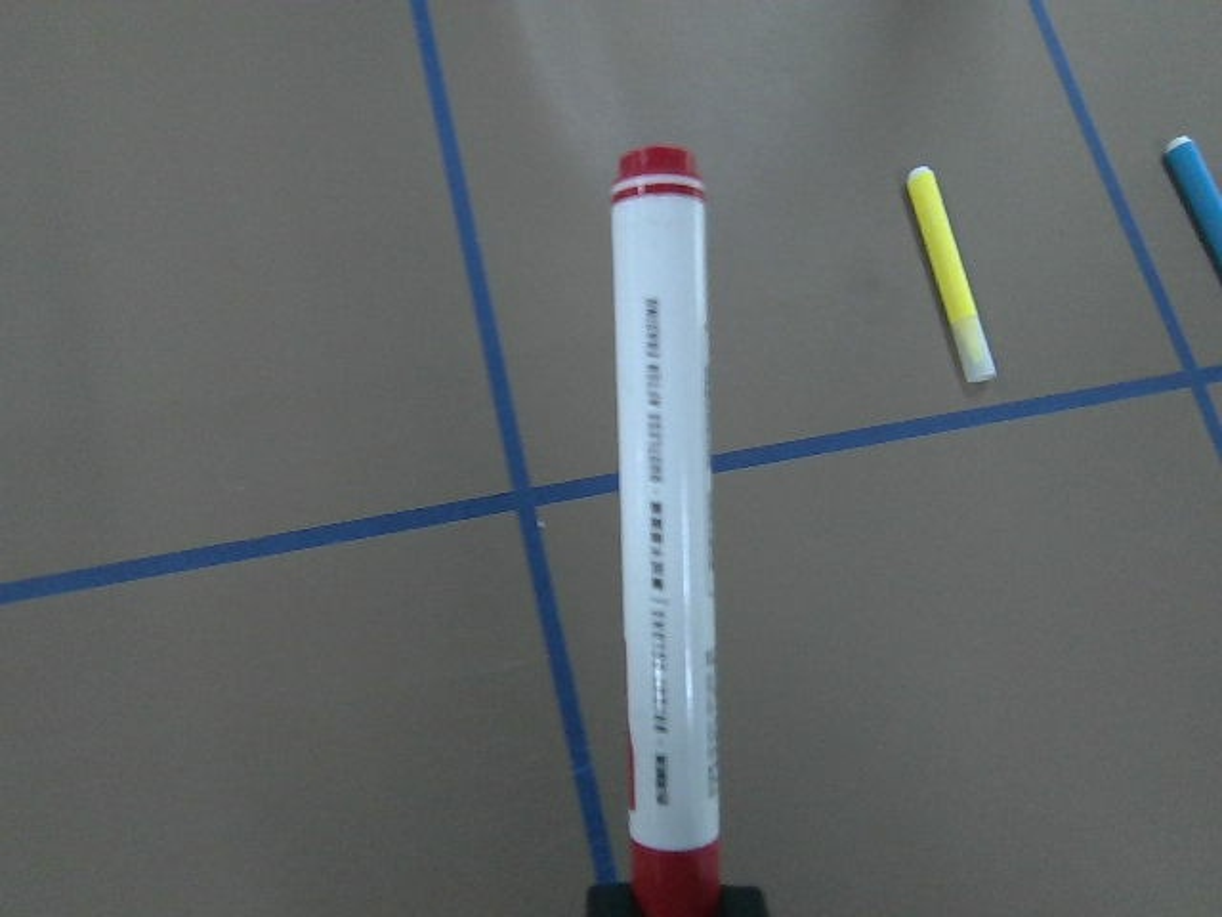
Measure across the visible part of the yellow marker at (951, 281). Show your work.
Physical size ≈ 12.8 cm
Edges: (917, 169), (982, 381)
Apparent size = √((982 - 917)² + (381 - 169)²) = 222 px
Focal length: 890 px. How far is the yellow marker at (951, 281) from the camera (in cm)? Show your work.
Depth = focal length · physical size / apparent size = 890 · 12.8 / 222 = 51.3 cm
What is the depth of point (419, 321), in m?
0.456
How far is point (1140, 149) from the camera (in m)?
0.543
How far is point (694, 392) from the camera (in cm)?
14.0
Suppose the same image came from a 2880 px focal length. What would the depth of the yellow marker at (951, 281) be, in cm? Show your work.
Depth = focal length · physical size / apparent size = 2880 · 12.8 / 222 = 166.1 cm
